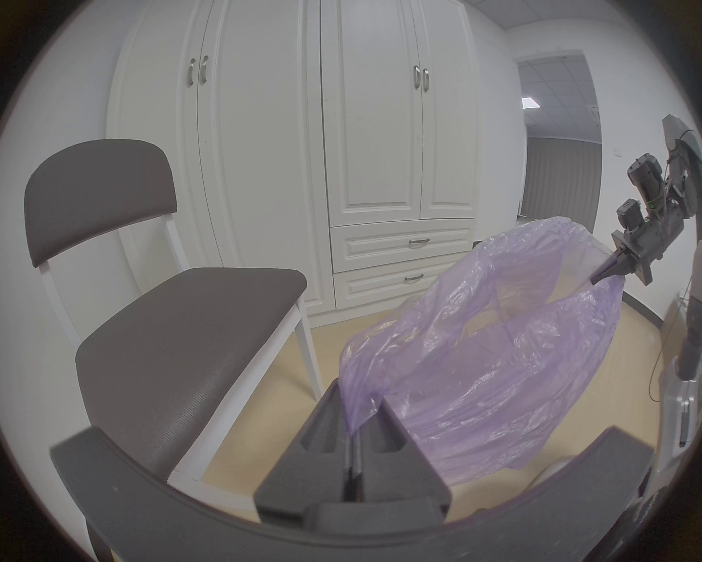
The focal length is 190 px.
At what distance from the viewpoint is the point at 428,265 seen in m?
0.90

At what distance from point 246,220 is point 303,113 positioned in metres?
0.39

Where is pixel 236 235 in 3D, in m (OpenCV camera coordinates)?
(-0.383, -0.156, 0.570)

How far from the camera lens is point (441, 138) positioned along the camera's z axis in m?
0.63

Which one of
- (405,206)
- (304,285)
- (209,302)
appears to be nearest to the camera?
(209,302)

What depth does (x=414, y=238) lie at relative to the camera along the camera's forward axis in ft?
2.61

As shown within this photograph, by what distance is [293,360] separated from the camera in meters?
0.69

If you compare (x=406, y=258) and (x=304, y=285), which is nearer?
(x=304, y=285)

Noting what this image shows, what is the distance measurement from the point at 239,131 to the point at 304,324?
601 mm

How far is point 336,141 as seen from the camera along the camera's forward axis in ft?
1.77

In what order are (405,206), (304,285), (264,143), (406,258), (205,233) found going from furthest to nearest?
(406,258) → (405,206) → (205,233) → (264,143) → (304,285)

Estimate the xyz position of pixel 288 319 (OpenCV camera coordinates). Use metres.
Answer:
(-0.109, 0.065, 0.320)

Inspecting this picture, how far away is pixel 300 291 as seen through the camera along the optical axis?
316mm

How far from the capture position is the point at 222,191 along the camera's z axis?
0.49 m

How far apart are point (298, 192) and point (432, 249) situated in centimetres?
64.5

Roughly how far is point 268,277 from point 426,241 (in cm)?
71.4

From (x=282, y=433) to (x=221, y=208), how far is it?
70.8 cm

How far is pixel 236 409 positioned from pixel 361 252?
0.66 m

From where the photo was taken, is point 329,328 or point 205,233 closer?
point 205,233

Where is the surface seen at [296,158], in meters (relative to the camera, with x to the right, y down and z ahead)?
(-0.173, -0.394, 0.527)

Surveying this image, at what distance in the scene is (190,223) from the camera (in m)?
0.49

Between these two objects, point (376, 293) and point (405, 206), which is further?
point (376, 293)

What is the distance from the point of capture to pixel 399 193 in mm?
691
